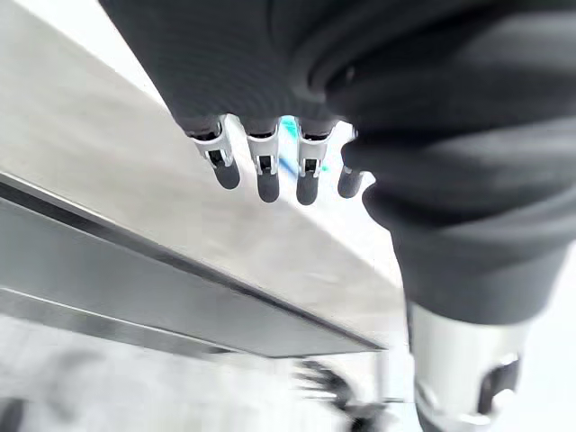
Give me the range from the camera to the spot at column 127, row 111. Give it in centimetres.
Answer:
22.0cm
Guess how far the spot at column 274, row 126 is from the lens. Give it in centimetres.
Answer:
12.0cm
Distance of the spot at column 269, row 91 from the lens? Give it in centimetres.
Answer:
7.7cm
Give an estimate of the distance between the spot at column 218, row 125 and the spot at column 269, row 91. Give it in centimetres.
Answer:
4.1cm
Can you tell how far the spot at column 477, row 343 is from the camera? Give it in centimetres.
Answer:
7.8cm
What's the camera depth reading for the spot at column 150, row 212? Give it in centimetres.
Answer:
32.7cm
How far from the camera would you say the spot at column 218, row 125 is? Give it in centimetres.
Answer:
11.1cm
